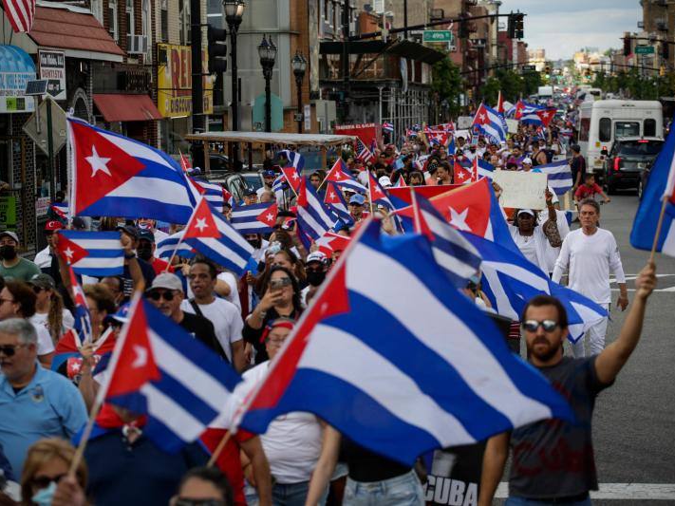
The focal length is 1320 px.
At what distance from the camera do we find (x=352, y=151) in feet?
124

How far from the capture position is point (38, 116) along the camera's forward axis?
1758 centimetres

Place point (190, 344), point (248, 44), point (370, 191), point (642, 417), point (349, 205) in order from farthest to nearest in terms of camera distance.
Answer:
point (248, 44) > point (349, 205) > point (370, 191) > point (642, 417) > point (190, 344)

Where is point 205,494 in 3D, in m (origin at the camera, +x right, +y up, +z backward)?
(-0.46, -0.85, -4.65)

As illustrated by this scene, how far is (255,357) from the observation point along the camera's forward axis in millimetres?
8889

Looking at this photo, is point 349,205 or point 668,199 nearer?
point 668,199

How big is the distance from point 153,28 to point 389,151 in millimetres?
7795

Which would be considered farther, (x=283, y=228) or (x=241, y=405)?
(x=283, y=228)

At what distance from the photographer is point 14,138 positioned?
1042 inches

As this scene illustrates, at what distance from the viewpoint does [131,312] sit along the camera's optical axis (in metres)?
4.99

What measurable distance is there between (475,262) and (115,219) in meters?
7.23

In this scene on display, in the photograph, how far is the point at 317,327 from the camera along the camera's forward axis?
521 cm

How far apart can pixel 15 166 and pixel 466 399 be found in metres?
22.7

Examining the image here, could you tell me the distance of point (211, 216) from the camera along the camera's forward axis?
10231mm

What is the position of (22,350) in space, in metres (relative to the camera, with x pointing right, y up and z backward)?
(-1.54, -0.48, -6.44)

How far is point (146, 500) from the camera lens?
17.8ft

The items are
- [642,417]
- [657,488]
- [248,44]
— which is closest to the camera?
[657,488]

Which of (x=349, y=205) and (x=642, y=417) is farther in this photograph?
(x=349, y=205)

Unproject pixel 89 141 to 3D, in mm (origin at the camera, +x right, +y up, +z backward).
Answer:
(-1979, 887, -10539)

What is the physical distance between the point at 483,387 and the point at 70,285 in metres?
5.53

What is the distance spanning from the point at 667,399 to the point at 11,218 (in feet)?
51.8

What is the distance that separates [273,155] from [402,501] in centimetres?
2895

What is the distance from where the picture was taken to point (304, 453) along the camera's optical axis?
667cm
